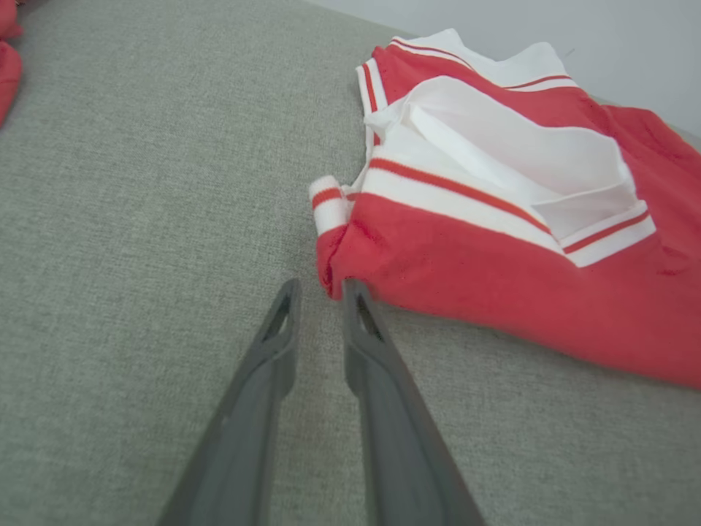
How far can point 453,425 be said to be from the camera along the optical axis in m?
0.118

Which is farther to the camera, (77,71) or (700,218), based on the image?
(700,218)

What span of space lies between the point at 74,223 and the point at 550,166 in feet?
0.642

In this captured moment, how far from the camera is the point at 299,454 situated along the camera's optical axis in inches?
4.00

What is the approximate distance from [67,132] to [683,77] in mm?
751

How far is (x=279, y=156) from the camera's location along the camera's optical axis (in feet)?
0.545

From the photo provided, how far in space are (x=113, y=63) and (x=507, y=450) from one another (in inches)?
9.88

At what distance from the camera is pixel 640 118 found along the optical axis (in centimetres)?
26.3

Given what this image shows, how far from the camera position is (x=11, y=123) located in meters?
0.135

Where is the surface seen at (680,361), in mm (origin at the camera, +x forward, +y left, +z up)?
(157, -143, -43)

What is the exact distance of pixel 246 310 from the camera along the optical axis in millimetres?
122

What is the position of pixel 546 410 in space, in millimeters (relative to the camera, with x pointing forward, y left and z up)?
(133, -72, -55)

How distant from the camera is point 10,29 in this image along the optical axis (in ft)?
0.523

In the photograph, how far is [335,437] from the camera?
106mm

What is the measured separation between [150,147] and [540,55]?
11.99 inches

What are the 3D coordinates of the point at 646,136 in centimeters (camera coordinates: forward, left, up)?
(25.9, -20.7, 8.9)

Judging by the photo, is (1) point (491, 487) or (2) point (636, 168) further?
(2) point (636, 168)

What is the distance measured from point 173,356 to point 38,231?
7.0 cm

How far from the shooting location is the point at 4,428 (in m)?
0.084

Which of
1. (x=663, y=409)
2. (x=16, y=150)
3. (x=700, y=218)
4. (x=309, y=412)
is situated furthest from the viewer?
(x=700, y=218)

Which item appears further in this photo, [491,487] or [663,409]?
[663,409]

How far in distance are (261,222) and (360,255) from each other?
56 millimetres

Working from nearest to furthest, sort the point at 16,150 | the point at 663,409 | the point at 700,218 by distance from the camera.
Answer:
the point at 16,150 < the point at 663,409 < the point at 700,218
